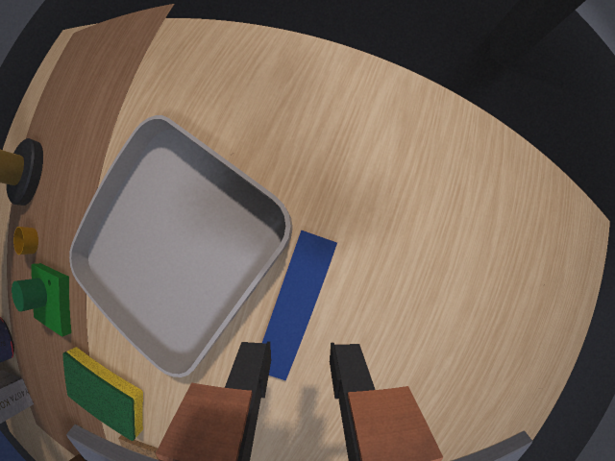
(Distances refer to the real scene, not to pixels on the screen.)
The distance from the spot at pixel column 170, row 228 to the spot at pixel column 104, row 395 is 19.3 centimeters.
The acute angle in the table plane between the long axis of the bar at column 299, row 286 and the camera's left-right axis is 71 degrees.
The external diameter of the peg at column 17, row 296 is 3.3 centimeters.
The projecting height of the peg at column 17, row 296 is 3.6 centimeters.
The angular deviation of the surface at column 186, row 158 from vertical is 90 degrees.
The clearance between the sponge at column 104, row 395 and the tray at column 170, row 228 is 6.5 centimeters.
